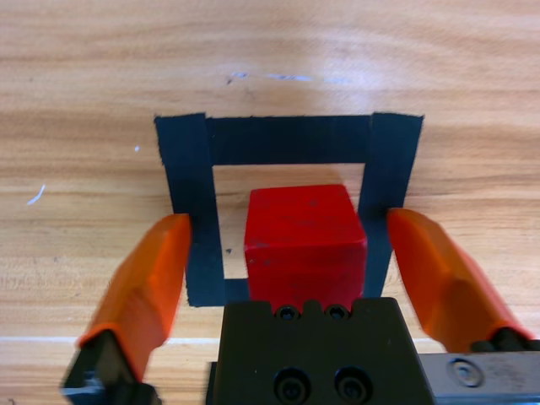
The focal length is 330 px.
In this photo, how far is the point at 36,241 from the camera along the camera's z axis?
0.518 ft

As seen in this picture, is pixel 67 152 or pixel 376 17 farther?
pixel 67 152

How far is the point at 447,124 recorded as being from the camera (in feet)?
0.416

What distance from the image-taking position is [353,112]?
4.92 inches

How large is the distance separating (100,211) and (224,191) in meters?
0.057

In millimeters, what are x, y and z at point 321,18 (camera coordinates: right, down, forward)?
(17, -62, 109)

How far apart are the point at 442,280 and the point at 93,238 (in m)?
0.147

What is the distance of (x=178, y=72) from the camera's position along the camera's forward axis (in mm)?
118

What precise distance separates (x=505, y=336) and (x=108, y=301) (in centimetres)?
10.0

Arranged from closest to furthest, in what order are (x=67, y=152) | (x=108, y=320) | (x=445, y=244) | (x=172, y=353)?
(x=108, y=320), (x=445, y=244), (x=67, y=152), (x=172, y=353)

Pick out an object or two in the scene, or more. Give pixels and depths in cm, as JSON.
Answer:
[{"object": "red cube", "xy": [304, 239], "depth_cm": 10.7}]

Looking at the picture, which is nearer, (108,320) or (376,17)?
(108,320)

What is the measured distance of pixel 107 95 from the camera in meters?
0.122

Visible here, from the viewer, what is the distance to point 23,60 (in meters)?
0.116

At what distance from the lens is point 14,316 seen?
0.608ft

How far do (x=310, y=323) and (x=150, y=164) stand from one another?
99mm

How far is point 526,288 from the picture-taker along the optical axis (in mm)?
171

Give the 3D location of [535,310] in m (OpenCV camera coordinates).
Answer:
(0.145, 0.058, 0.179)
